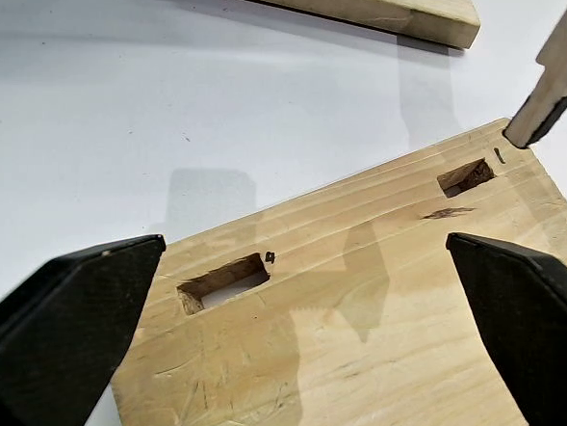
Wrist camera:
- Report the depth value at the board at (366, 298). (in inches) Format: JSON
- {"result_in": 5.1}
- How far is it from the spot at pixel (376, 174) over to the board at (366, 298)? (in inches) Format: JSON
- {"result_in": 2.5}
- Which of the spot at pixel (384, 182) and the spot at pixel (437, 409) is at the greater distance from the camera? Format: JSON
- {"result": "spot at pixel (384, 182)"}
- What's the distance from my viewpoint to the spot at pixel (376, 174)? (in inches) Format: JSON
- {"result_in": 6.0}
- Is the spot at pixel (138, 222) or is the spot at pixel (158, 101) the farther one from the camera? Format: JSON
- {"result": "spot at pixel (158, 101)"}
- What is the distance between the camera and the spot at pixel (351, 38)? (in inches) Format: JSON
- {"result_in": 8.5}
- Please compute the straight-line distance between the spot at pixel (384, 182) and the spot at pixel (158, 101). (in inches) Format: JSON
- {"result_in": 5.6}
